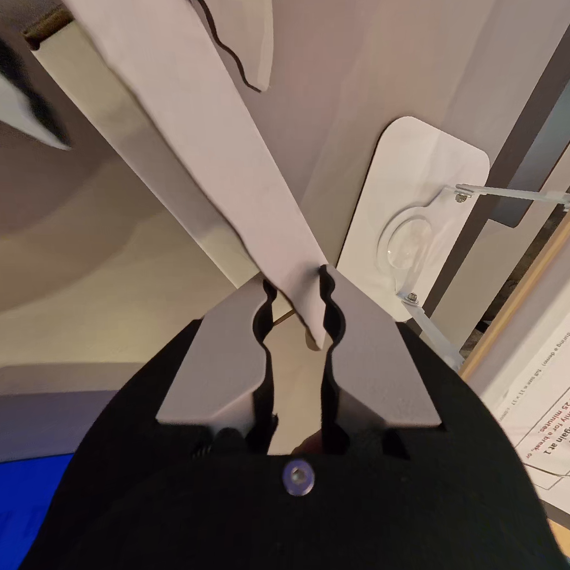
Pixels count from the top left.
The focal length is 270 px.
Of the spot at (357, 370) and the printed sheet at pixel (563, 406), which lies nearer to the camera?
The spot at (357, 370)
Of the spot at (213, 134) and the grey table at pixel (340, 80), which lies nearer to the camera?
The spot at (213, 134)
Of the spot at (468, 419) and the mailer box at pixel (192, 142), which lies nearer to the camera?
The spot at (468, 419)
Of the spot at (528, 331) and the spot at (433, 336), which lies nearer to the camera?
The spot at (528, 331)
How far does the camera sit from the spot at (450, 376)? A rough figure will do.
0.07 metres
Say the depth of the spot at (408, 437). A rough figure will do.
0.06 metres
Estimate the true distance between the grey table at pixel (340, 80) and the spot at (528, 331). A rough figure will do.
0.23 metres
